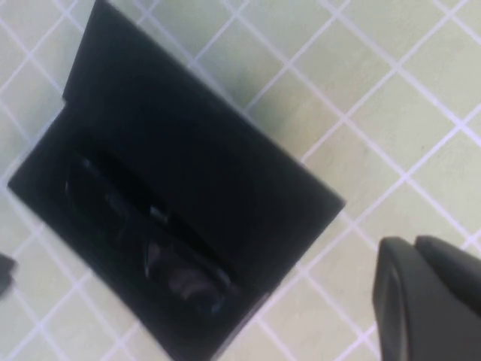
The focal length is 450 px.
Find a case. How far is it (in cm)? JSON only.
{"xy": [187, 120], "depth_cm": 23.7}
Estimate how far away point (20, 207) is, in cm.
33.9
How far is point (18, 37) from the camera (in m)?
0.36
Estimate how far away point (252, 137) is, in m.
0.22
